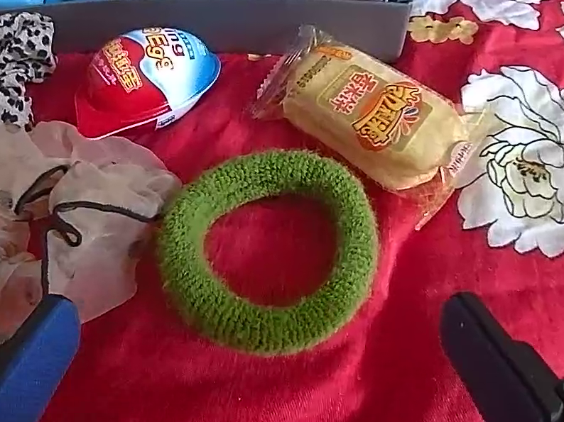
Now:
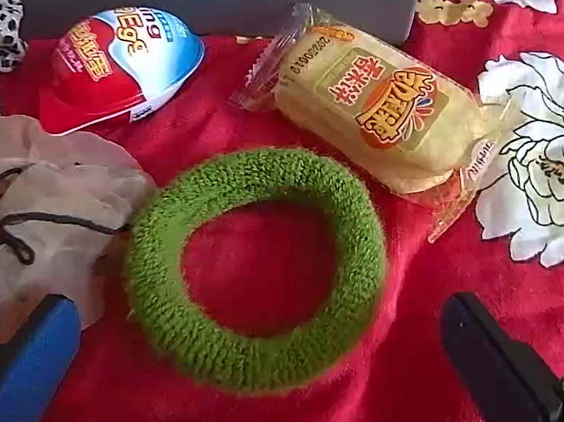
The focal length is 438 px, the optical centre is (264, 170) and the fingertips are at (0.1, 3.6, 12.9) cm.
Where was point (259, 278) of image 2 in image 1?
[271, 256]
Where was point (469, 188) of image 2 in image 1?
[450, 184]
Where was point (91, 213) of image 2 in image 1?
[130, 204]
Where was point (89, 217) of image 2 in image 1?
[128, 207]
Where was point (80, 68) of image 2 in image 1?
[114, 81]
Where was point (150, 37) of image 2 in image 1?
[175, 54]
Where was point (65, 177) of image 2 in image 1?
[106, 173]
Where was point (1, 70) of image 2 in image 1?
[34, 81]
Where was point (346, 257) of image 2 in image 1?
[345, 239]
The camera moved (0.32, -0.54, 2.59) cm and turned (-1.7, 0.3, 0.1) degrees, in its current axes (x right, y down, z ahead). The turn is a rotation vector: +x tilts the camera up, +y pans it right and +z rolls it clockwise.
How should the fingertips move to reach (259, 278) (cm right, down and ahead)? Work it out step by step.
Match in image 1: (271, 256)
Lens distortion: small
With the camera's turn undone = (271, 256) rotated by (1.7, -0.3, -0.1) degrees = (269, 243)
Disparity in y = 243 - 278 = -35 px
Pixels from centre = 243 - 170 = 73 px
Depth = (focal length · move down - pixels from centre · move ahead) / disparity = (438 · (-0.54) - 73 · 2.59) / (-35) = (-236.52 - 189.07) / (-35) = -425.59 / (-35) = 12.2 cm
Right of the camera = (x - centre x) · depth / focal length = (259 - 264) · 12.2 / 438 = -0.1 cm
Down from the camera = (y - centre y) · depth / focal length = (278 - 170) · 12.2 / 438 = 3.0 cm
Offset = (right, down, depth) - fingertips = (-0.1, 3.0, 12.2) - (0.1, 3.6, 12.9) = (-0.2, -0.6, -0.7) cm
Would the fingertips close on that exact spot? yes
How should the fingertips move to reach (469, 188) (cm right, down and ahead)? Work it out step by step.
Match in image 1: (450, 184)
Lens distortion: too large to triangulate
Depth ≈ 13.0 cm
Right of the camera ≈ 6.6 cm
Down from the camera ≈ 0.6 cm
Offset = (right, down, depth) - fingertips = (6.6, 0.6, 13.0) - (0.1, 3.6, 12.9) = (6.5, -3.0, 0.1) cm
Would the fingertips close on that exact spot? no
